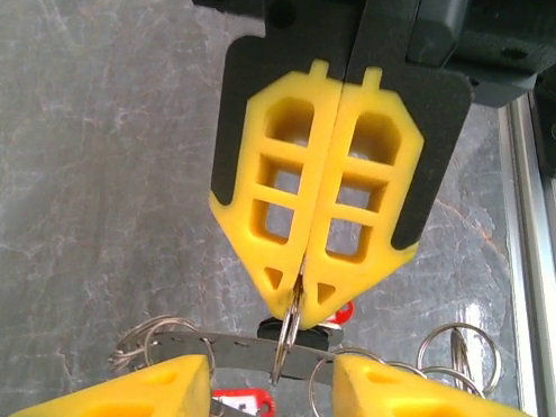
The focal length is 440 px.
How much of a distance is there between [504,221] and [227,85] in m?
0.303

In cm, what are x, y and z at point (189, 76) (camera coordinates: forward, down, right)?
(42.8, -12.8, -8.7)

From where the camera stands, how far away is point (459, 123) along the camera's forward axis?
0.090 m

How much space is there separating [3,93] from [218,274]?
291 mm

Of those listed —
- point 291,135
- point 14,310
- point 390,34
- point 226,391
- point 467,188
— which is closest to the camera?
point 390,34

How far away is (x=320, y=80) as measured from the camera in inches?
3.65

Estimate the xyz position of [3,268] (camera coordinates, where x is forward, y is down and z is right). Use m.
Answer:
(0.311, 0.043, -0.198)

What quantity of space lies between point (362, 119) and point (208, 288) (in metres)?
0.231

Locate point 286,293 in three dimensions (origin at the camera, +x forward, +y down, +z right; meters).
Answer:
(0.111, 0.021, 0.002)

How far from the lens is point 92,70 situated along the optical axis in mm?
433

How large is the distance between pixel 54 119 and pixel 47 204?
0.095m

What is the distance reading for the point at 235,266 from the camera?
1.028 feet

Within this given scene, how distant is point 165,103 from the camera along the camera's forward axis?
0.407 meters

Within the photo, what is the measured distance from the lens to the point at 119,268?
0.312 m

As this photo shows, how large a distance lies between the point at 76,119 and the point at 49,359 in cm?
21.6

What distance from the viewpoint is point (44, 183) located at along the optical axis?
353 mm

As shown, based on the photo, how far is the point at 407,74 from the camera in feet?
0.292

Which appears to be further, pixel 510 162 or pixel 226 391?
pixel 510 162

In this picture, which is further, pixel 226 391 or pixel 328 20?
pixel 226 391

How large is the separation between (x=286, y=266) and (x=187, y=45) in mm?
405

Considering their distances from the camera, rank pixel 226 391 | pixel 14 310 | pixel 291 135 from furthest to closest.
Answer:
pixel 14 310
pixel 226 391
pixel 291 135

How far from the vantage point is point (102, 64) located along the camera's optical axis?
0.439m

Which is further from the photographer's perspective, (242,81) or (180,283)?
(180,283)
